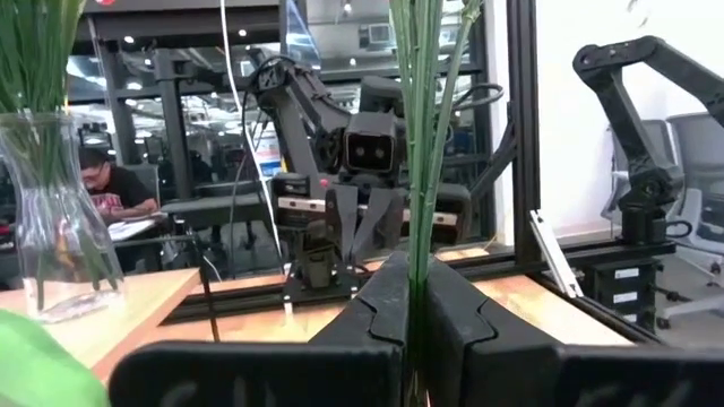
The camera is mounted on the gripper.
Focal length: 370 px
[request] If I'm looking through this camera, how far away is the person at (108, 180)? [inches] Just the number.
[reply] 88.4
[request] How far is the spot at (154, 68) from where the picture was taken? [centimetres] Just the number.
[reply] 91.6
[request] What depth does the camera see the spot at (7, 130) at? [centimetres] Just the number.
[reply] 23.5
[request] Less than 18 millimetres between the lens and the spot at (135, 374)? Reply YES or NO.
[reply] NO
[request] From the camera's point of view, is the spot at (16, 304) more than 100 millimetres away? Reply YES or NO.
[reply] YES
